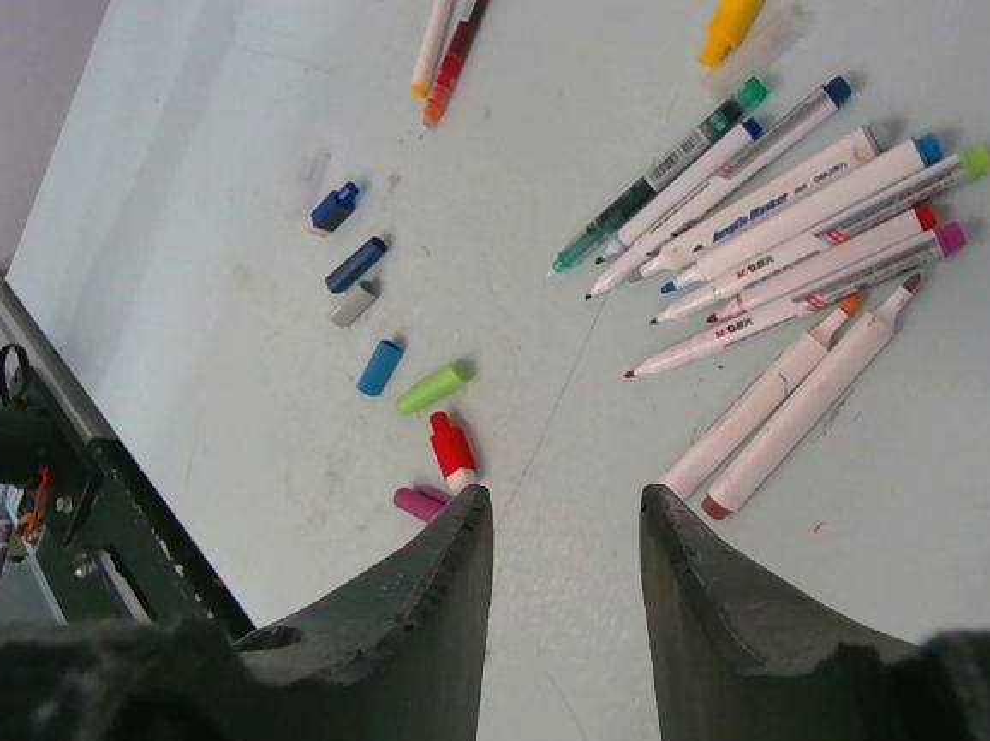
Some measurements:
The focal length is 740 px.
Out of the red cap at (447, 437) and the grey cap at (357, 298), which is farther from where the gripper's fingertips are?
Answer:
the grey cap
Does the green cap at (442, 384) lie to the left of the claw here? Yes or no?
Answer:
yes
